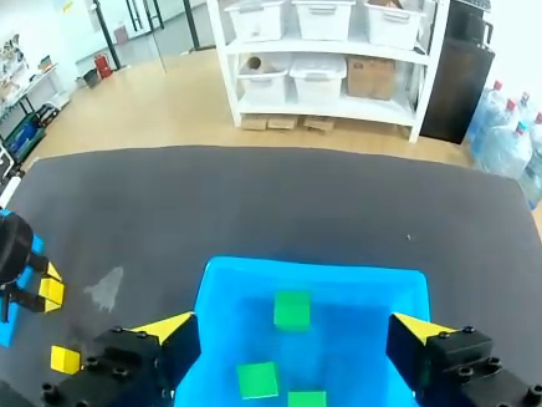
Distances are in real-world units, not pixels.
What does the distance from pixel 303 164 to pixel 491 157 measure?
1.22 metres

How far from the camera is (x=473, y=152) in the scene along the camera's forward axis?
46.99 inches

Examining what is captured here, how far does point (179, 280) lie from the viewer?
27.3cm

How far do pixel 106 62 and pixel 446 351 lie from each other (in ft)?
14.96

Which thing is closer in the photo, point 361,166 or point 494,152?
point 361,166

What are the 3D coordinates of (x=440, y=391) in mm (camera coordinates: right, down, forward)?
(50, 57, 52)

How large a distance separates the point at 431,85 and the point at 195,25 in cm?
286.2

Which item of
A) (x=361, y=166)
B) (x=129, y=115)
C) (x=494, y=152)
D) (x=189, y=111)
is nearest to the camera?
(x=361, y=166)

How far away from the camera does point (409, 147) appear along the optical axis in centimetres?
133.1

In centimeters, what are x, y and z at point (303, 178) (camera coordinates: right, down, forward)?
(4.2, -3.2, 33.3)

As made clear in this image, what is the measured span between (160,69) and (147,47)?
2.162ft

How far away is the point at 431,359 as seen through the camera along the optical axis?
0.202 feet

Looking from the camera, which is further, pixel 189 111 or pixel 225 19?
pixel 189 111

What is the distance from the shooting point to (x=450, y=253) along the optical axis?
23.7 centimetres

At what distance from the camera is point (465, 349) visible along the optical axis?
55mm

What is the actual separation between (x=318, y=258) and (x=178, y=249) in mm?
164

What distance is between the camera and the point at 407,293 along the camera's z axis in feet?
0.57

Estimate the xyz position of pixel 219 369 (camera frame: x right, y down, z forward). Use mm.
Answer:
(-50, 143, 196)

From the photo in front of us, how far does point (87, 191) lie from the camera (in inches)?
16.08

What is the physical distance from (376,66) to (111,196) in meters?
1.39

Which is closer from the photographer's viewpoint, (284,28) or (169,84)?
(284,28)

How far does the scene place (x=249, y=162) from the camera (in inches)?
14.49

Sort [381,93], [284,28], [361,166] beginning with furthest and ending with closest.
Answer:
[381,93]
[284,28]
[361,166]
